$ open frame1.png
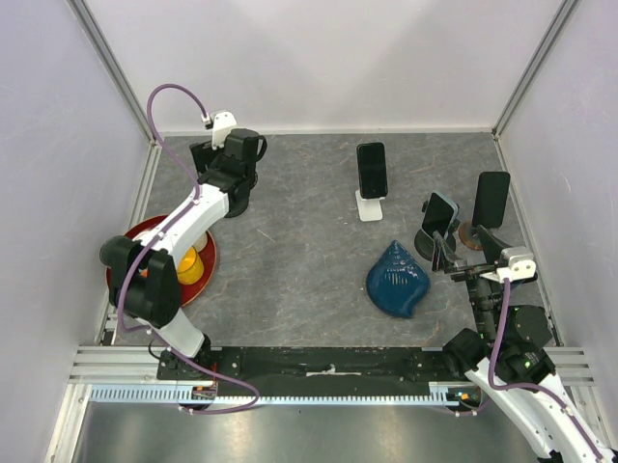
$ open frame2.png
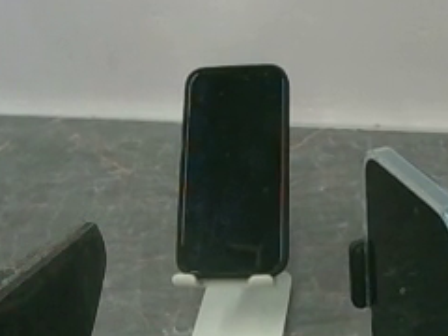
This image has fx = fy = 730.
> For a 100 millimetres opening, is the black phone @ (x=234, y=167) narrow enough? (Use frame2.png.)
yes
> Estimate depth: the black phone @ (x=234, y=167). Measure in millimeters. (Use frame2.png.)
roughly 501 millimetres
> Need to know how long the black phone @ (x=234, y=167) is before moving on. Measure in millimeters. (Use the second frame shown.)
roughly 146 millimetres
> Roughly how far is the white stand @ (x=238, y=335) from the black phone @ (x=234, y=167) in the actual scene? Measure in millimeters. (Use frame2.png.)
roughly 124 millimetres
